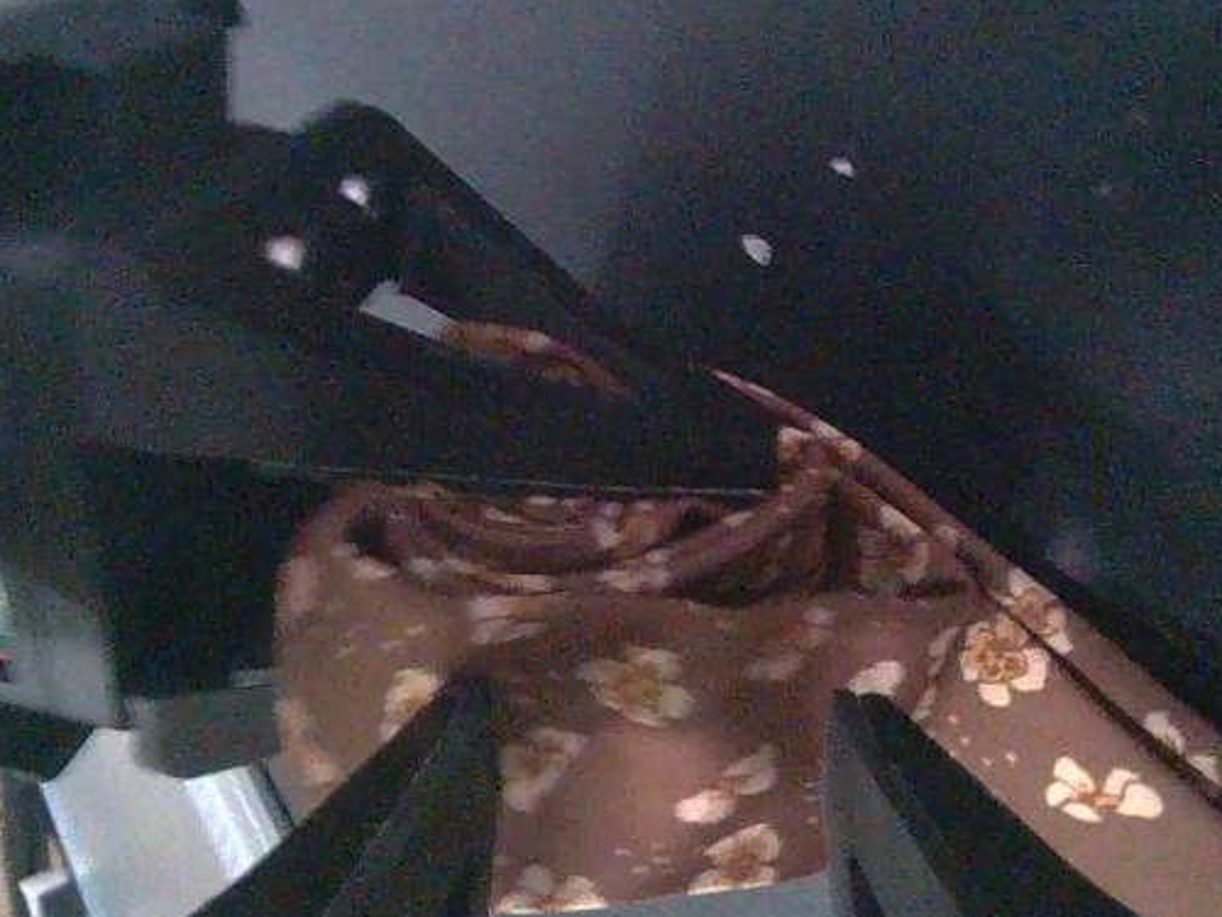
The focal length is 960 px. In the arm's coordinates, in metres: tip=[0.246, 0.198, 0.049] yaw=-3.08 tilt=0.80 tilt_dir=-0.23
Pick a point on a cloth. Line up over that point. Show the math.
Cloth: pixel (668, 644)
Where the gripper would land: (686, 727)
Offset right in the image: about -0.006 m
Offset up in the image: about 0.006 m
Image right, in the arm's axes = (cos(yaw), sin(yaw)) = (cos(-3.08), sin(-3.08)) = (-0.998, -0.062)
Image up, in the arm's axes = (-sin(yaw), cos(yaw)) = (0.062, -0.998)
Move = offset right * image right + offset up * image up = -0.006 * (-0.998, -0.062) + 0.006 * (0.062, -0.998) = (0.006, -0.006) m
Goal = tip + move = (0.246, 0.198) + (0.006, -0.006) = (0.252, 0.192) m
Length of the move = sqrt(0.006^2 + (-0.006)^2) = 0.008 m
Lined up before the move (within 0.02 m)? 0.008 < 0.02, so yes
